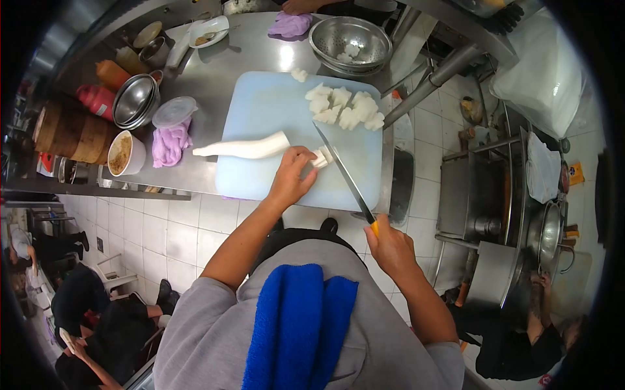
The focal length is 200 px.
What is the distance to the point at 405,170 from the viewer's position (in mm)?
892

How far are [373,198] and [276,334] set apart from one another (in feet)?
1.205

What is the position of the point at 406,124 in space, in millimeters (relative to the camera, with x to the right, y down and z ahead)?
(480, -351, 820)

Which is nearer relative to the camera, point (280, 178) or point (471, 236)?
point (280, 178)

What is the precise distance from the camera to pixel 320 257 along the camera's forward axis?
36.0cm

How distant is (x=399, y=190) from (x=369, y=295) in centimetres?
76.8

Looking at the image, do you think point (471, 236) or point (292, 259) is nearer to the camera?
point (292, 259)

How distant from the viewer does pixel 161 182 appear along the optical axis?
0.472 m

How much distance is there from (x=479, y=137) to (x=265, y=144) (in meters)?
1.901

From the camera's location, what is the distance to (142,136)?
0.451 metres

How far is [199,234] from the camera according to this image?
1304mm

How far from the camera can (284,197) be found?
1.278 feet

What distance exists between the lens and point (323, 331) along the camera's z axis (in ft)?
0.609

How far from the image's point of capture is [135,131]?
1.435 ft

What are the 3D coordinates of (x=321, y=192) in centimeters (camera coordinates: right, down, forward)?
(3.6, -1.1, 45.7)

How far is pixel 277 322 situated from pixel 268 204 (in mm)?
249

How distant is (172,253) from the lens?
1294 mm

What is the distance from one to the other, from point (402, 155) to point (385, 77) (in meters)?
0.520

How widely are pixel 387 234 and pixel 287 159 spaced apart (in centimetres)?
24.1

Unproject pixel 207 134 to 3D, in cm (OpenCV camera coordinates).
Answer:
(-28.2, -18.2, 50.2)
